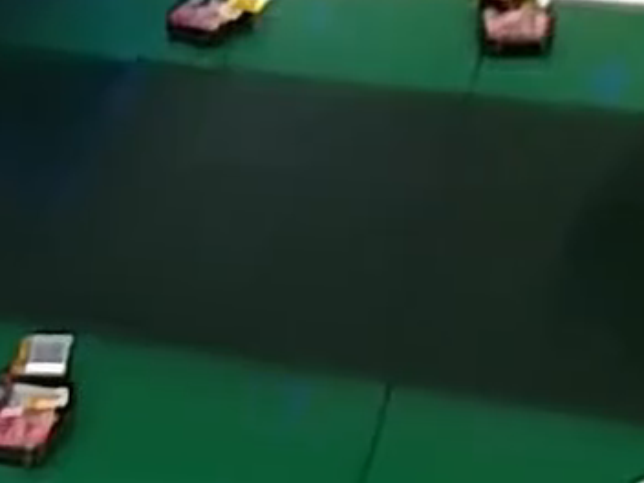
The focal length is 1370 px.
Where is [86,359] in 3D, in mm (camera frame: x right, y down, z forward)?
(-93, 47, 535)

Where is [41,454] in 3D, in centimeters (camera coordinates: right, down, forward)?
(-10.5, 8.0, 50.3)

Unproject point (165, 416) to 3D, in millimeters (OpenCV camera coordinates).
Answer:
(-59, 66, 516)

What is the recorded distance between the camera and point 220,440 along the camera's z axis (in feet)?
1.667

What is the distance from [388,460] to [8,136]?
0.432 m

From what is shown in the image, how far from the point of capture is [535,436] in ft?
1.687

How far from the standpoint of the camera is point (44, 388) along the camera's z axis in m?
0.520

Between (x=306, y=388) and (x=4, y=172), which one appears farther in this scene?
(x=4, y=172)

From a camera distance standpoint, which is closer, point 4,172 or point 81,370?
point 81,370

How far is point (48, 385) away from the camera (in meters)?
0.522

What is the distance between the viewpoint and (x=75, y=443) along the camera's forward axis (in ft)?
1.663

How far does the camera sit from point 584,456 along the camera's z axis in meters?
0.508

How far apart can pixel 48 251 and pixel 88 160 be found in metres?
0.066

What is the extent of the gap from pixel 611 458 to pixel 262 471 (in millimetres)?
126

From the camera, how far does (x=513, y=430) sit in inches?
20.34

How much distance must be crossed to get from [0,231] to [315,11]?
10.22 inches

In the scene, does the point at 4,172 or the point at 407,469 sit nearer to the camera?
the point at 407,469

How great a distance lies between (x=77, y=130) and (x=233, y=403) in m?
0.396

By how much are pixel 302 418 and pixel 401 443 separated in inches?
1.50

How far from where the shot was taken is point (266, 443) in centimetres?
50.7

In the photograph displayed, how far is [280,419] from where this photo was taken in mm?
517
